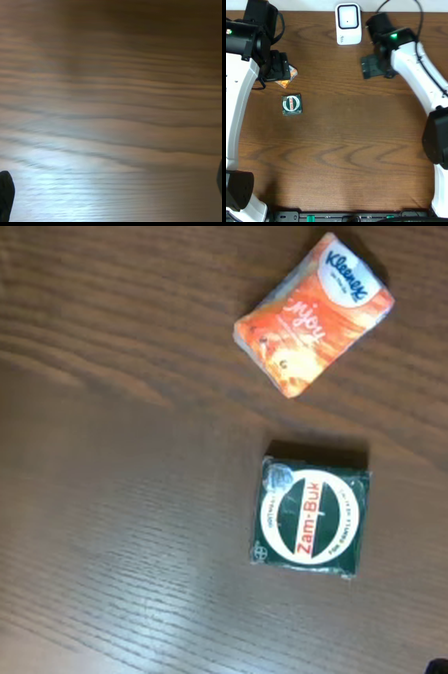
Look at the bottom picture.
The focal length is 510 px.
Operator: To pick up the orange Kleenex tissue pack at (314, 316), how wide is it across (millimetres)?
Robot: Best guess: 51 millimetres.
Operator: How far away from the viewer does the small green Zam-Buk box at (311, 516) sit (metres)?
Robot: It's about 0.296 metres away.
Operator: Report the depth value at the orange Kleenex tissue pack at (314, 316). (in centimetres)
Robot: It's 27.1 centimetres away.
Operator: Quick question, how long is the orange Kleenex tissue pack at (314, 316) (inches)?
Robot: Somewhere around 3.0 inches.
